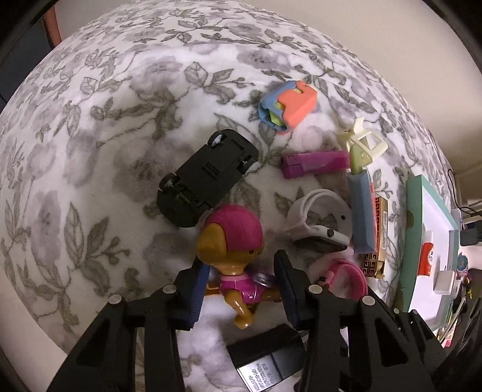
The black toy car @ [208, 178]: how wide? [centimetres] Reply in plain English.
3.5 centimeters or so.
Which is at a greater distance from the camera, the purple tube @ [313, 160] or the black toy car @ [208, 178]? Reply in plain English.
The purple tube, I'd say.
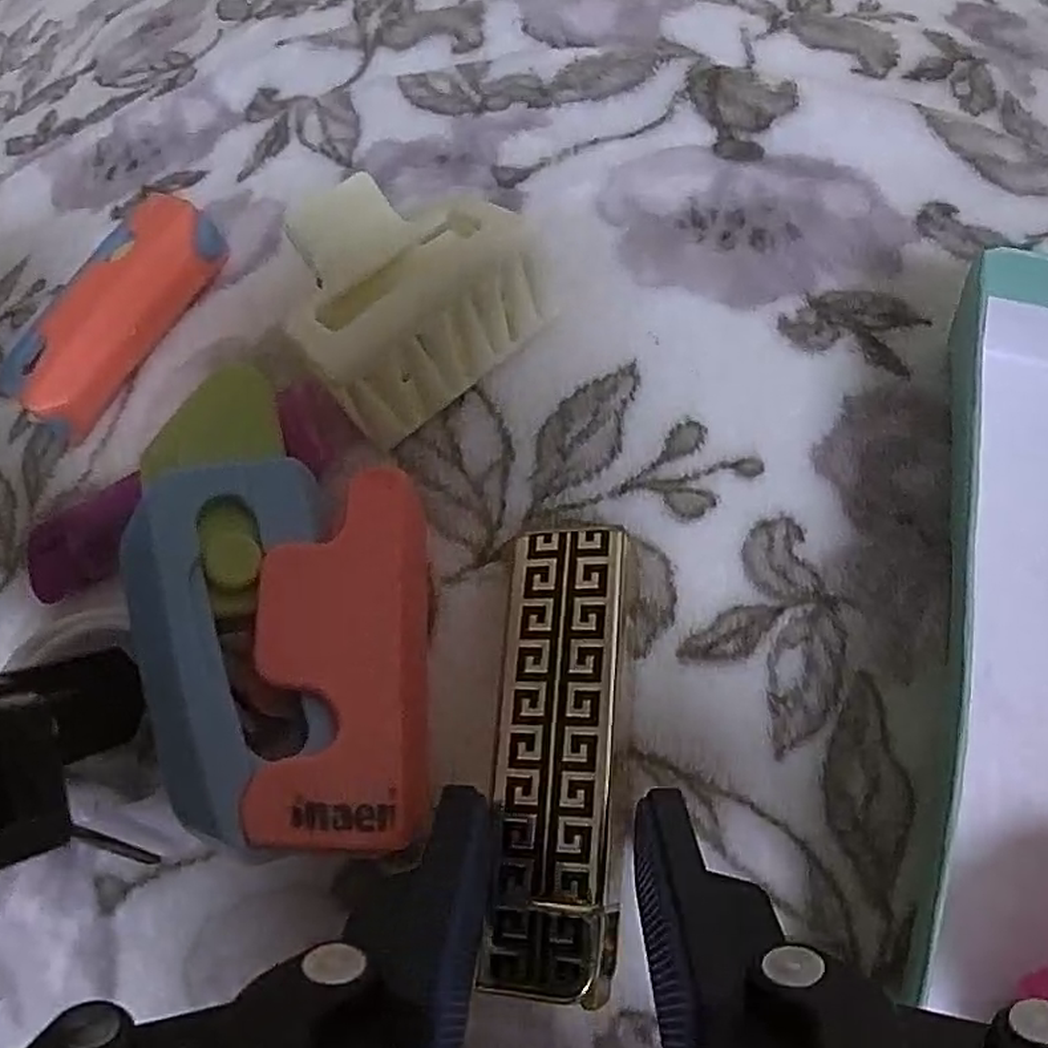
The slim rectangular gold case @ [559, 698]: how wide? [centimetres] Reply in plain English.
1.9 centimeters or so.
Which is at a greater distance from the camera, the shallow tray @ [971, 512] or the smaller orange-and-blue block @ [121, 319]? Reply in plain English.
The smaller orange-and-blue block, I'd say.
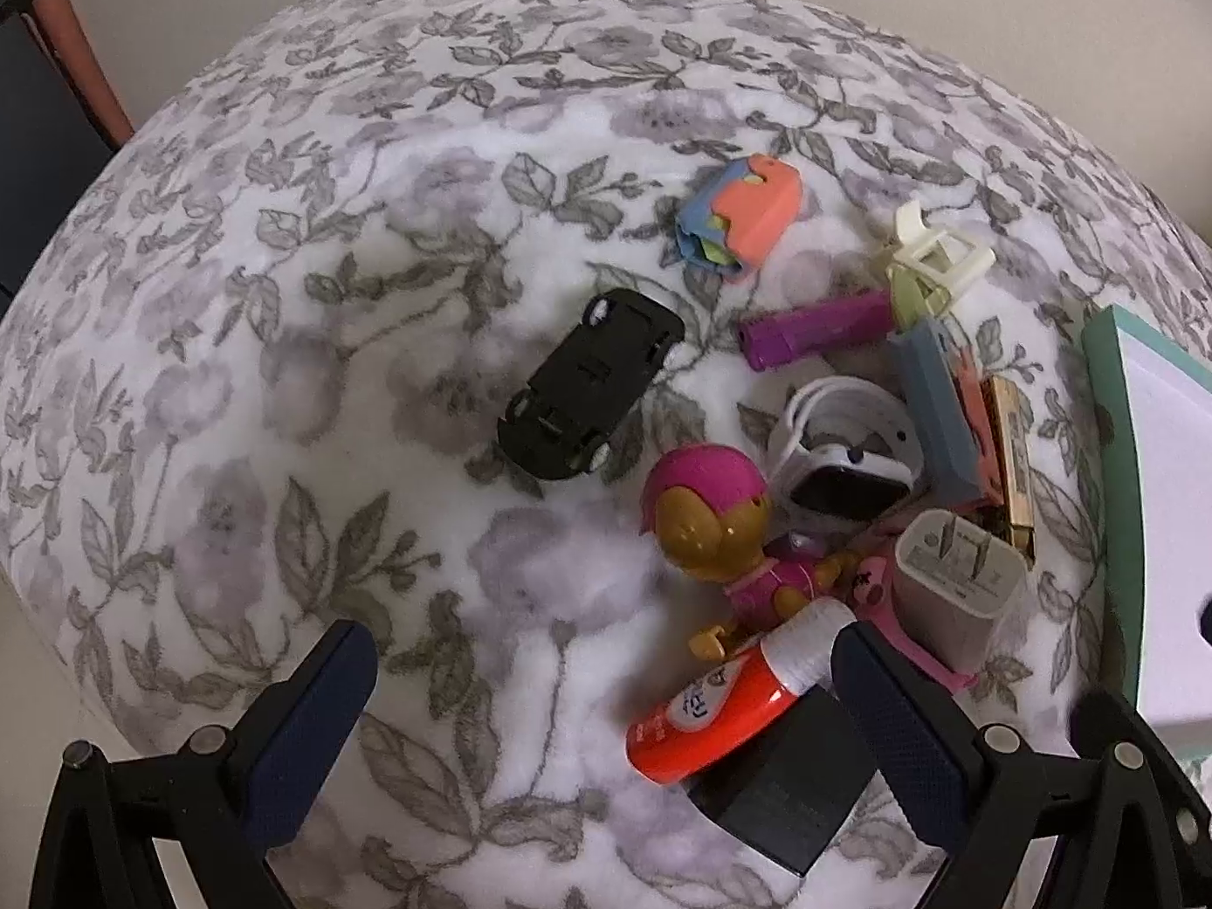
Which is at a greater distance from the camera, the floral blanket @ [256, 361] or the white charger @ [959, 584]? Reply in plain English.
The floral blanket, I'd say.
